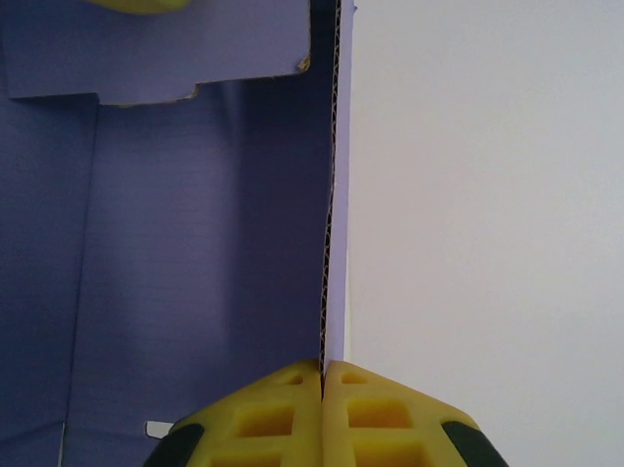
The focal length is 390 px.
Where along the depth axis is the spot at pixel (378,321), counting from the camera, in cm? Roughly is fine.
About 51 cm.
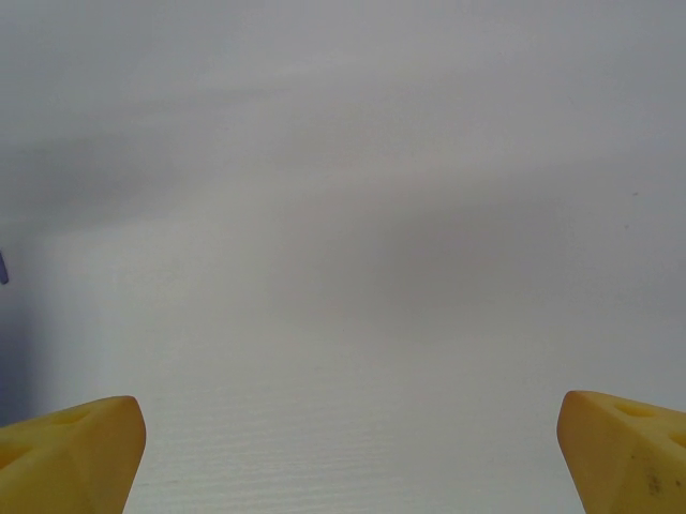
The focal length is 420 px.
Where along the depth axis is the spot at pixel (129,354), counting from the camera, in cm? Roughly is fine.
About 29 cm.
